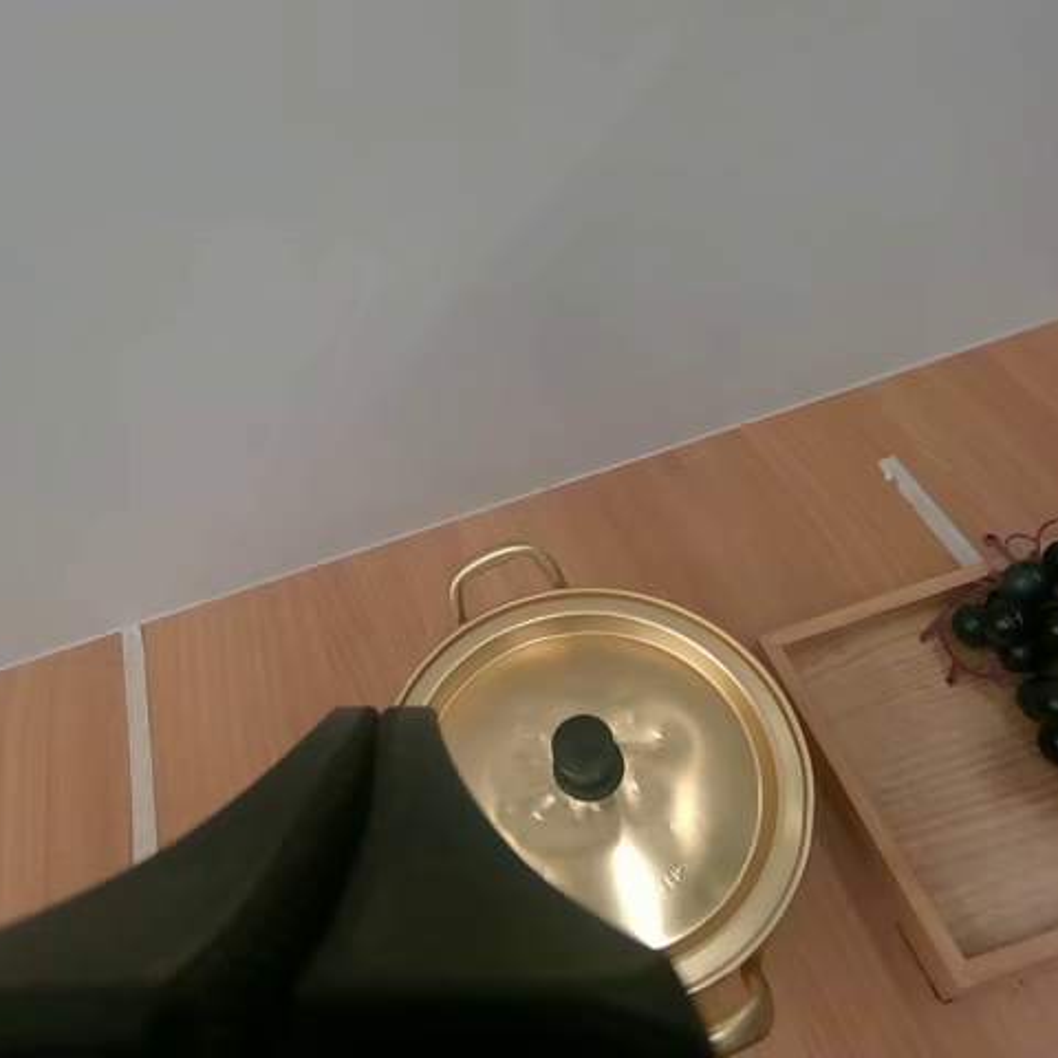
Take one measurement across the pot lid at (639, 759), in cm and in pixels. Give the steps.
Physical size ≈ 16.4 cm
Endpoints: (492, 612), (786, 906)
Size in the image = √((786 - 492)² + (906 - 612)²) = 416 px
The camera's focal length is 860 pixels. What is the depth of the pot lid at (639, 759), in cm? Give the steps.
Depth = focal length · physical size / size in the image = 860 · 16.4 / 416 = 33.9 cm
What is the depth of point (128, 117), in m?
0.302
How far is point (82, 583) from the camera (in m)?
0.471
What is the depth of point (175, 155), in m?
0.316
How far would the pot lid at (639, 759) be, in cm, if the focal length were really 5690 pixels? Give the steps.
Depth = focal length · physical size / size in the image = 5690 · 16.4 / 416 = 224.3 cm
